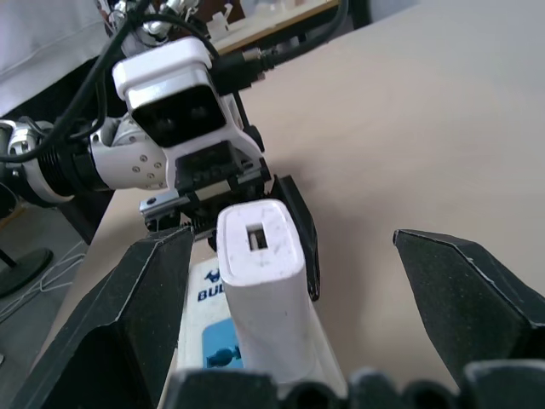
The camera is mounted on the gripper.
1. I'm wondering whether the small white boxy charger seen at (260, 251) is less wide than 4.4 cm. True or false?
true
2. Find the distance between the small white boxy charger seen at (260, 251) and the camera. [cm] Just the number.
10.5
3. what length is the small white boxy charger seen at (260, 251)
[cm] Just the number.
6.2
